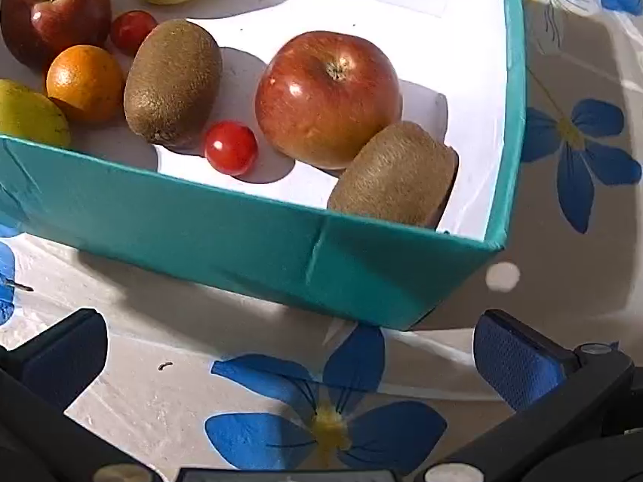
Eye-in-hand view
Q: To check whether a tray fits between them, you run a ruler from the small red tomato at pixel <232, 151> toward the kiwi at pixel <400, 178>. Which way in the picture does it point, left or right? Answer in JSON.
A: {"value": "right"}
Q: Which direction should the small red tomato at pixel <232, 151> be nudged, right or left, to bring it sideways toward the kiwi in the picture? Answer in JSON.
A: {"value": "right"}
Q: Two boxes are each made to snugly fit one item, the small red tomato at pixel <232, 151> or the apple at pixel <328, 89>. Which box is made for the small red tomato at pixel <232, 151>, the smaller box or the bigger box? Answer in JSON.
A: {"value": "the smaller box"}
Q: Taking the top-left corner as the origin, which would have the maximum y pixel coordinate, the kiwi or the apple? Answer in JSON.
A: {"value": "the kiwi"}
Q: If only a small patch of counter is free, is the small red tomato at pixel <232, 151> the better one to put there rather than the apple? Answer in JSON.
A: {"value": "yes"}
